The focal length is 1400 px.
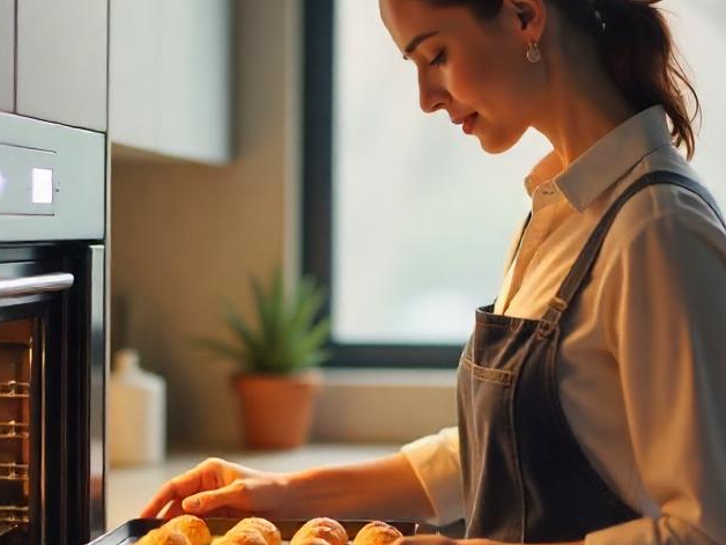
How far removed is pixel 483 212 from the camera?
3.13 m

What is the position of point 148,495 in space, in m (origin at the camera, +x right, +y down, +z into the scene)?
(-0.36, 0.38, 2.38)

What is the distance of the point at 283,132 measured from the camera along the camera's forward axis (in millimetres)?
3055

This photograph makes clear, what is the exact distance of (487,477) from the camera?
141 cm

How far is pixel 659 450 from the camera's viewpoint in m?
1.21

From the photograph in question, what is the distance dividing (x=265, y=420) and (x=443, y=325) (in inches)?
19.6

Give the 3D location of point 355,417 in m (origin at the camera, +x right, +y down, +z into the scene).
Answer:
(-0.02, 0.31, 3.05)

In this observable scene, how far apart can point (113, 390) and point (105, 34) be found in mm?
1031

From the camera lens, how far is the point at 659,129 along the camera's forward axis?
1.39m

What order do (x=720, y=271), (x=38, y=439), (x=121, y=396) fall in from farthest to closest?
(x=121, y=396), (x=38, y=439), (x=720, y=271)

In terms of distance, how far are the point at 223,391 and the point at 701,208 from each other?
6.25 feet

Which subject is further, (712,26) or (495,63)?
(712,26)

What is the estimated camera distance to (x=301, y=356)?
2.93 meters

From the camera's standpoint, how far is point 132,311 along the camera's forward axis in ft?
10.2

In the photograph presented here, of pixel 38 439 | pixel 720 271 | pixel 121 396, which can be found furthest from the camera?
pixel 121 396

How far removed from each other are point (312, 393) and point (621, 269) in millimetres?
1722

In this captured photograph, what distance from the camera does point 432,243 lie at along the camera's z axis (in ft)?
10.3

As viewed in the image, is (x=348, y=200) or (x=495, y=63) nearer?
(x=495, y=63)

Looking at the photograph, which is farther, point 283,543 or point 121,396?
point 121,396

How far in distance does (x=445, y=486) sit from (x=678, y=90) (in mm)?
542

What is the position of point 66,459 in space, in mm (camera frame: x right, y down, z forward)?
(-347, 219, 1637)

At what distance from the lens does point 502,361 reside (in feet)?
4.57

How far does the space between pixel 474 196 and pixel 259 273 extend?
0.51 meters
